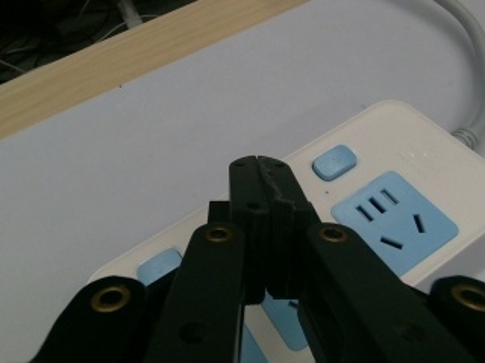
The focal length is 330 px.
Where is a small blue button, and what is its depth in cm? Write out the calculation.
Location: (332, 161)
Endpoints: (327, 152), (342, 175)
Span in the image = sqrt((342 - 327)^2 + (175 - 152)^2) = 27 px
Real span: about 1.2 cm
Distance = focal length * real span / span in the image = 330 * 1.2 / 27 = 14.7 cm
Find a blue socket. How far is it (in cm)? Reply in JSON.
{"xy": [397, 221], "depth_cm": 12.5}
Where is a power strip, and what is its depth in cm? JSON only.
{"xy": [435, 162], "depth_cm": 13.5}
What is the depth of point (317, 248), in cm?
6.9
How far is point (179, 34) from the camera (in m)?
0.29
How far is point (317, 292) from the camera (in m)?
0.07
